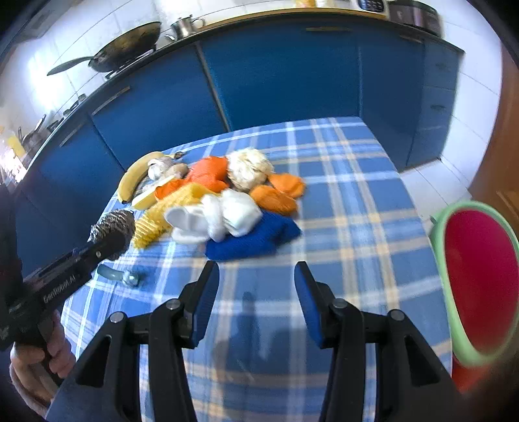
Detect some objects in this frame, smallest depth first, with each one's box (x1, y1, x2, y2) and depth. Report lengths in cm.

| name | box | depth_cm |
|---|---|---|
| white cloth bundle | [164, 189, 262, 243] | 16.8 |
| blue cloth | [205, 210, 301, 261] | 17.4 |
| blue cloth | [62, 117, 452, 422] | 18.1 |
| orange cloth | [249, 185, 297, 216] | 20.5 |
| orange cloth | [268, 173, 306, 198] | 22.8 |
| orange cloth | [155, 156, 229, 199] | 23.5 |
| yellow cloth | [132, 183, 215, 248] | 24.5 |
| garlic bulb | [148, 156, 175, 180] | 32.3 |
| yellow banana | [117, 152, 165, 204] | 33.4 |

